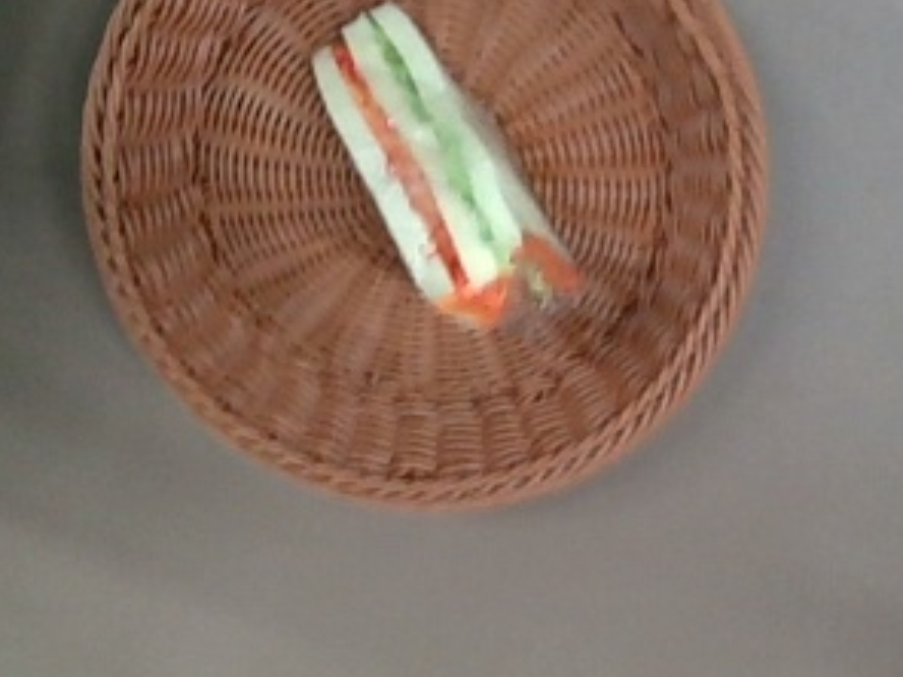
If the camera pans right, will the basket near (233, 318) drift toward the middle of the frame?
no
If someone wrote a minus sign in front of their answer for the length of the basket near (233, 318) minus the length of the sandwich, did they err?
yes
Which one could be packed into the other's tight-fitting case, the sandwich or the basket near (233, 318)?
the sandwich
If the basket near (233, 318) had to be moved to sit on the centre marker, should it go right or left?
right
